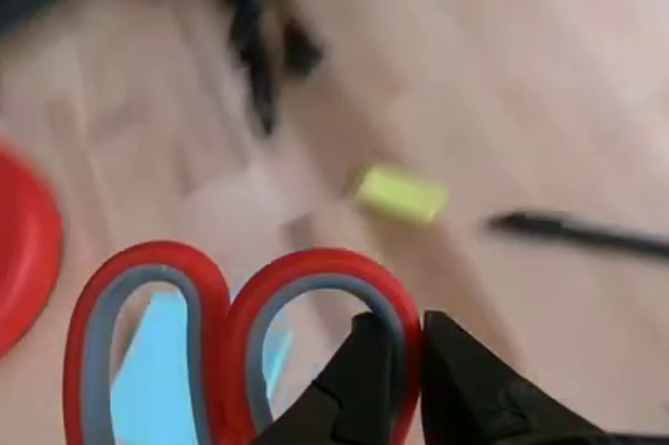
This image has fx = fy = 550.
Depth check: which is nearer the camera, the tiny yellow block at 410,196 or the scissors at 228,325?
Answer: the scissors
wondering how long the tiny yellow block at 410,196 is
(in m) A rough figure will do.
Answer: 0.05 m
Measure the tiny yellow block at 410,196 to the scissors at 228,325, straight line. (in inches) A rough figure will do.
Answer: 8 in
